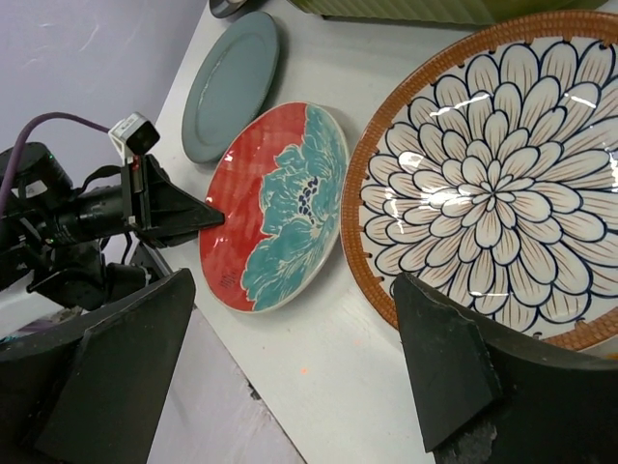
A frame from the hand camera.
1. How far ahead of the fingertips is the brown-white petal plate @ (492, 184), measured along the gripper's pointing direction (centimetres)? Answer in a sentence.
Projected onto the approach axis, the distance from the fingertips to the brown-white petal plate @ (492, 184) comes to 10.1 cm.
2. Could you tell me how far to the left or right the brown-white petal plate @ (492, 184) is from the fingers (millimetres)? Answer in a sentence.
The sideways correction needed to align the end effector with the brown-white petal plate @ (492, 184) is 125 mm right.
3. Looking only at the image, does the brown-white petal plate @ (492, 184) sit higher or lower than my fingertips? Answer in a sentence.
In the image, the brown-white petal plate @ (492, 184) appears higher than the fingertips.
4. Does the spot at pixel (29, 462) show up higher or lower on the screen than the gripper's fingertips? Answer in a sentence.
In the image, the spot at pixel (29, 462) appears lower than the gripper's fingertips.
